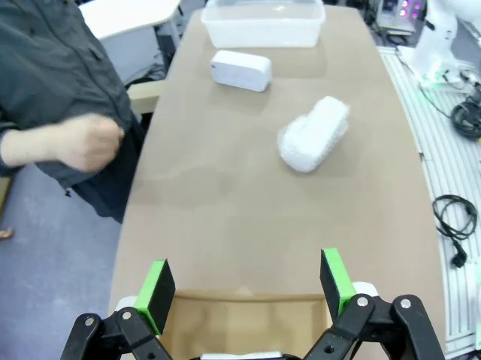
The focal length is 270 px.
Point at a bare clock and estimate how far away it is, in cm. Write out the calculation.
Pixel: (240, 69)
Edges: (209, 65), (271, 76)
Span in the image = √((271 - 209)² + (76 - 65)²) = 63 px
Actual span ≈ 14.5 cm
Distance = focal length × actual span / span in the image = 270 × 14.5 / 63 = 62.1 cm
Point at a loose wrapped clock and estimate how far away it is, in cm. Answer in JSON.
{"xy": [315, 134], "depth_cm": 44.3}
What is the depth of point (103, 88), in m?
0.581
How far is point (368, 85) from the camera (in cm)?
59.9
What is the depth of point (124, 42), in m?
2.429
